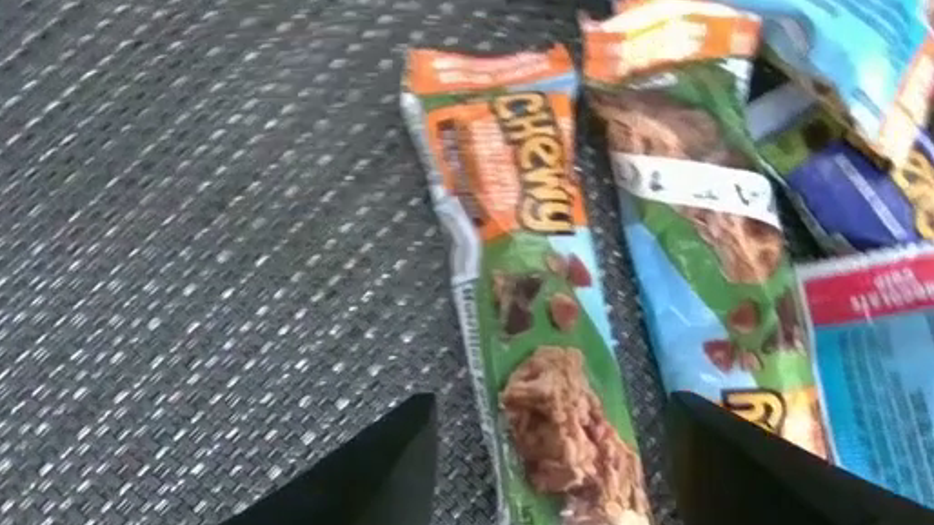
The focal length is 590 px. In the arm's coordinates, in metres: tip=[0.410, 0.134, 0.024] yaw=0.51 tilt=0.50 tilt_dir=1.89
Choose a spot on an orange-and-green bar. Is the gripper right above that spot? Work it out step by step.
Orange-and-green bar: pixel (540, 378)
Spot straight below the gripper: (542, 411)
Error right in the picture ≈ 0.000 m
Error up in the picture ≈ 0.006 m
Picture right, in the arm's axes = (cos(yaw), sin(yaw)) = (cos(0.51), sin(0.51)) = (0.873, 0.488)
Picture up, in the arm's axes = (-sin(yaw), cos(yaw)) = (-0.488, 0.873)
Move = error right × picture right + error up × picture up = 0.000 × (0.873, 0.488) + 0.006 × (-0.488, 0.873) = (-0.003, 0.005) m
Goal = tip + move = (0.410, 0.134) + (-0.003, 0.005) = (0.407, 0.139) m
Distance to move = √((-0.003)² + 0.005²) = 0.006 m
Lined up (within 0.02 m)? 0.006 < 0.02, so yes
